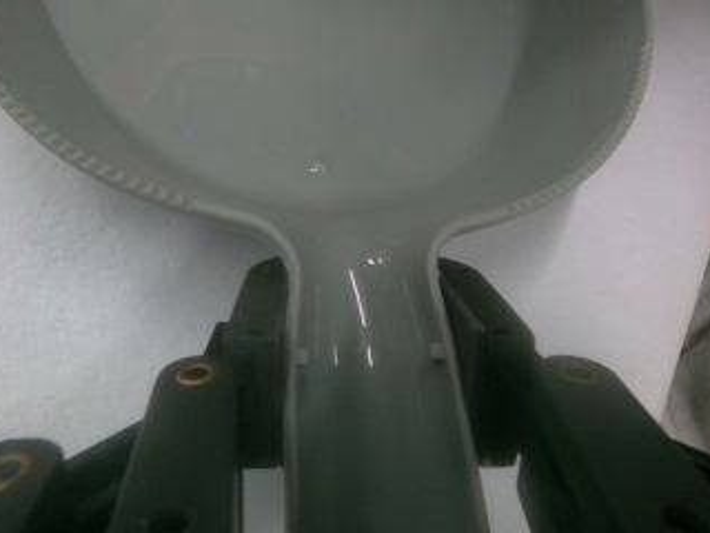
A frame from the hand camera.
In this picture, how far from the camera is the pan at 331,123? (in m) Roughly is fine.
0.13 m.
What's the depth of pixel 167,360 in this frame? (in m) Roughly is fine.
0.11 m.
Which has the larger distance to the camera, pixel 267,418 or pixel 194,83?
Pixel 194,83.
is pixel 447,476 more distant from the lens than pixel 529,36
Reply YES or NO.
NO.
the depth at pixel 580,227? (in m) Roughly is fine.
0.16 m.
